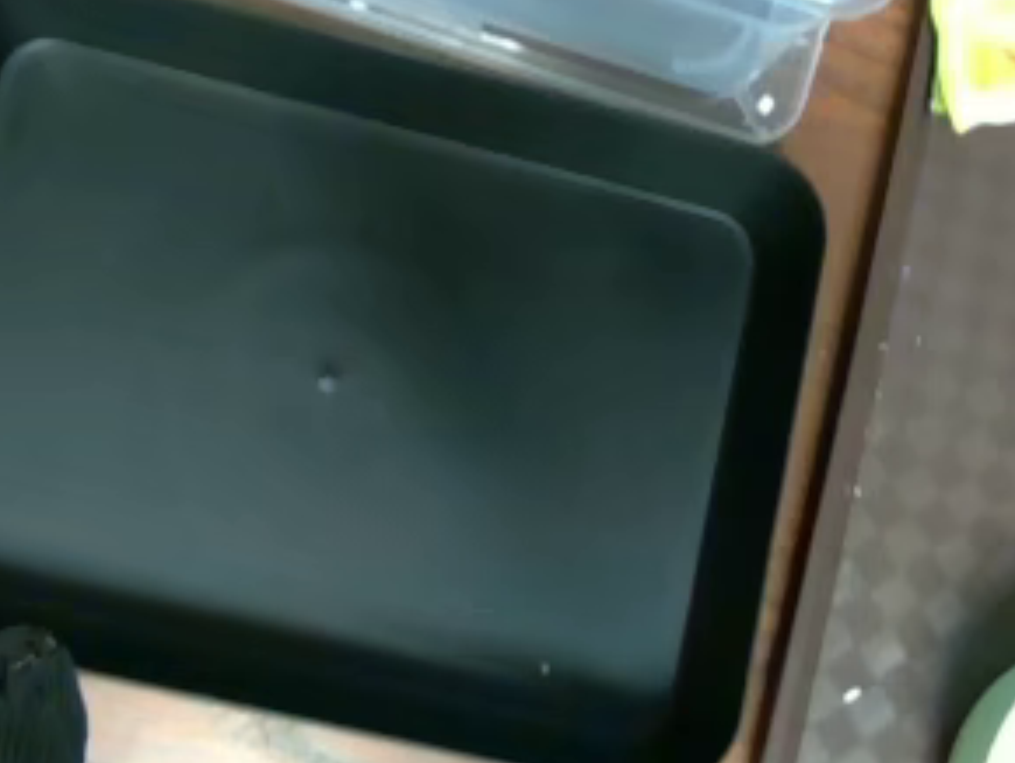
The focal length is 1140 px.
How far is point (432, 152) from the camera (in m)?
0.366
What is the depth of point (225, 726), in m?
0.321
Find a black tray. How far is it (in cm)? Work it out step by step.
Position in the image: (281, 390)
Endpoints: (212, 696), (354, 46)
Size in the image = √((354 − 212)² + (696 − 46)²) = 665 px
Physical size ≈ 19.6 cm
Depth = focal length × physical size / size in the image = 1140 × 19.6 / 665 = 33.6 cm
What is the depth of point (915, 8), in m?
0.404
